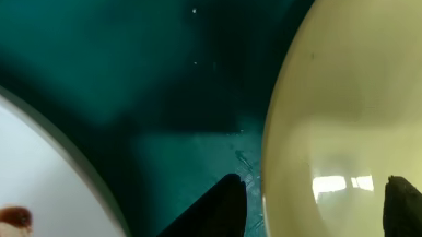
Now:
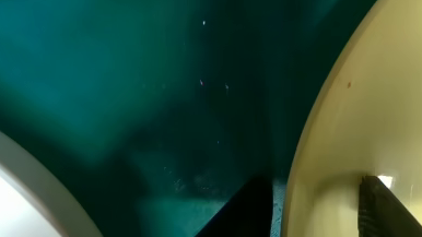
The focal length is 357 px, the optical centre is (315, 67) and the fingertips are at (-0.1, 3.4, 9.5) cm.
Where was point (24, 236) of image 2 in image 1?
[40, 190]
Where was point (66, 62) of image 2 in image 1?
[81, 44]
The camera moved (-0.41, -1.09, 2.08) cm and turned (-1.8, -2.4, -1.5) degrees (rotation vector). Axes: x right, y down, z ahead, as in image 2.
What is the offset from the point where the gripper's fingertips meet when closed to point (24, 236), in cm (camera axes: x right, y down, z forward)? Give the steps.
Same point in image 1: (40, 190)
Lens distortion: small
Without the rotation = (40, 190) rotated by (1.8, 2.4, 1.5) degrees = (63, 167)
Shift in y = 167 − 236 = -69 px
Pixels from centre = 167 − 67 = 100 px
Depth = (focal length × move down − pixels from centre × move ahead) / shift = (357 × (-1.09) − 100 × 2.08) / (-69) = (-389.13 − 208) / (-69) = -597.13 / (-69) = 8.7 cm
Right of the camera ≈ -7.2 cm
Down from the camera ≈ 4.2 cm
Offset = (right, down, depth) − fingertips = (-7.2, 4.2, 8.7) − (-0.1, 3.4, 9.5) = (-7.1, 0.8, -0.8) cm
Would closing now pinch that exact spot? no
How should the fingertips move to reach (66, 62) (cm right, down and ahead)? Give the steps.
Same point in image 1: (81, 44)
Lens distortion: small
Without the rotation = (81, 44) rotated by (1.8, 2.4, 1.5) degrees = (102, 28)
Shift in x = 102 − 66 = 36 px
Pixels from centre = 102 − 315 = -213 px
Depth = (focal length × move right − pixels from centre × move ahead) / shift = (357 × (-0.41) − (-213) × 2.08) / 36 = (-146.37 − (-443.04)) / 36 = 296.67 / 36 = 8.2 cm
Right of the camera = (x − centre x) × depth / focal length = (66 − 315) × 8.2 / 357 = -5.7 cm
Down from the camera = (y − centre y) × depth / focal length = (62 − 67) × 8.2 / 357 = -0.1 cm
Offset = (right, down, depth) − fingertips = (-5.7, -0.1, 8.2) − (-0.1, 3.4, 9.5) = (-5.6, -3.5, -1.3) cm
Would closing now pinch that exact spot? no
